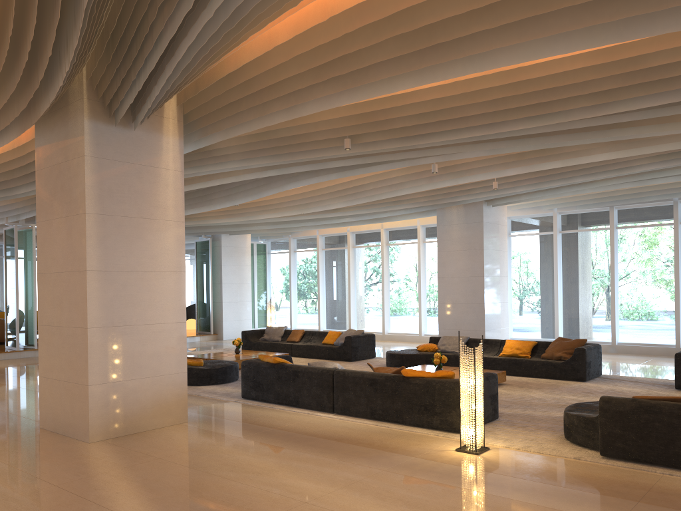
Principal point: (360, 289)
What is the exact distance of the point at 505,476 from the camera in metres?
5.08

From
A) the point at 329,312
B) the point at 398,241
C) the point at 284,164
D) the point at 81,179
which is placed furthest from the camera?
the point at 329,312

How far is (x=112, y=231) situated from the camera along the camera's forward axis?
21.8 feet

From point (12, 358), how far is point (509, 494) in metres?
14.3

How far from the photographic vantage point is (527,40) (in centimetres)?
470

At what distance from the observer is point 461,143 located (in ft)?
26.7

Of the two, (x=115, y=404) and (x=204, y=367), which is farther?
(x=204, y=367)

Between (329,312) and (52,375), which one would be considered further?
(329,312)

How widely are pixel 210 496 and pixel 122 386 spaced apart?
2574mm

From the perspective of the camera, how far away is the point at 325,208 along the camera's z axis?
1391 cm

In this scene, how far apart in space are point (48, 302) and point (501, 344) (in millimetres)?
7951

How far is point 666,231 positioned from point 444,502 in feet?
37.7

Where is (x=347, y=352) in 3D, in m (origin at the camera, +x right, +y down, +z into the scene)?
(-0.30, 1.39, 13.09)

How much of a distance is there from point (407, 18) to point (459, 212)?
365 inches

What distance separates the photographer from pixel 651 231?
13.8m

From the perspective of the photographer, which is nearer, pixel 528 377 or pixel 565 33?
pixel 565 33

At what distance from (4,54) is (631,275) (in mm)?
13128

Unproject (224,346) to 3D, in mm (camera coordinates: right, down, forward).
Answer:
(-3984, 1675, 17216)

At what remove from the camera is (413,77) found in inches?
217

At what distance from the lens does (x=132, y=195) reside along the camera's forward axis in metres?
6.83

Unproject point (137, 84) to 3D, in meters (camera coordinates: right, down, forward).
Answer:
(-2.07, -1.90, 5.48)

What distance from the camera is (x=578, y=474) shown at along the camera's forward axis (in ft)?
16.7

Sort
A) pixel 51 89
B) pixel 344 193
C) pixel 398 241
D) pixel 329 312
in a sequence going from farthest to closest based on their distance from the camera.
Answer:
pixel 329 312
pixel 398 241
pixel 344 193
pixel 51 89
